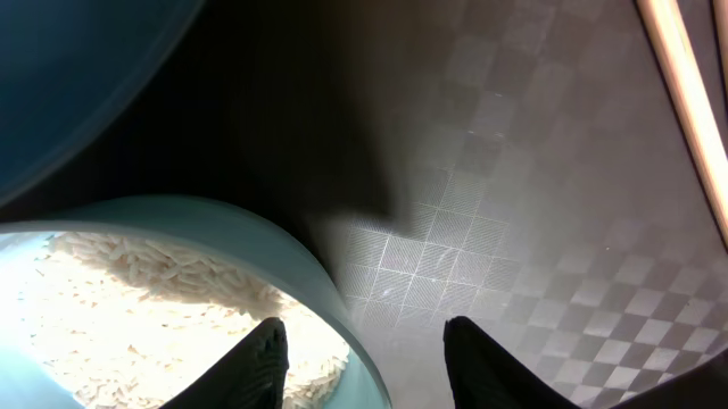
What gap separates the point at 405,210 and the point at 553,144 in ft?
0.164

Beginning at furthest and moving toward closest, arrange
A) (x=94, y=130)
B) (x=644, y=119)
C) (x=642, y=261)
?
1. (x=642, y=261)
2. (x=644, y=119)
3. (x=94, y=130)

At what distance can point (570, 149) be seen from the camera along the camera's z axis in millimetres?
115

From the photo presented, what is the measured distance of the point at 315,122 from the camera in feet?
0.340

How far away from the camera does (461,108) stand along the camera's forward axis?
0.349ft

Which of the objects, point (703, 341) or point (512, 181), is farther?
point (703, 341)

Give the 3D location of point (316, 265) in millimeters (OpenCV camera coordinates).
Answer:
(-15, 18, 110)

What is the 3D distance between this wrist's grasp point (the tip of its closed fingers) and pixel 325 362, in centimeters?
3.5

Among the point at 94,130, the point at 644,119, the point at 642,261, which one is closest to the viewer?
the point at 94,130

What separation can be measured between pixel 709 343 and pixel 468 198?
5.25 inches

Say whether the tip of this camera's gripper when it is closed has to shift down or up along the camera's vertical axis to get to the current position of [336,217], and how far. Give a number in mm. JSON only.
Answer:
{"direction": "up", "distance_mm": 30}

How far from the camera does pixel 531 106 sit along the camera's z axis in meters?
0.108

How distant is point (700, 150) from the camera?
0.118 meters

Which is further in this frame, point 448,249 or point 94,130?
point 448,249

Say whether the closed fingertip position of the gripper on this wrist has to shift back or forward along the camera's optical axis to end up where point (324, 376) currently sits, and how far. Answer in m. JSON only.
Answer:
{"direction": "forward", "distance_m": 0.029}

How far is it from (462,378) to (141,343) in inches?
3.99

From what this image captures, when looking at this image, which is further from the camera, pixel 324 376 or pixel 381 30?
pixel 324 376

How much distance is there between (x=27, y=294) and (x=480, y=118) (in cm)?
14.4

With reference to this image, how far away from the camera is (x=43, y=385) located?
0.119m

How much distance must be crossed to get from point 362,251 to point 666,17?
109 millimetres

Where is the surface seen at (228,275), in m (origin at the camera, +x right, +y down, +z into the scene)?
(-0.041, 0.021, 0.109)

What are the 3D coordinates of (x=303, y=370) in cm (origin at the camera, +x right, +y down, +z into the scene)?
(-2.1, 5.5, 12.2)

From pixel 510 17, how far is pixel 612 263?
0.095 meters

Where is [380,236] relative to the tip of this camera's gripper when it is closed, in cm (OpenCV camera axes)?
(0.5, -2.4, 2.4)

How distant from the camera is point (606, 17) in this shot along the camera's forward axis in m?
0.101

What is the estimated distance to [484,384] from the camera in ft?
0.219

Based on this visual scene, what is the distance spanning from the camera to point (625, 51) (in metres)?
0.105
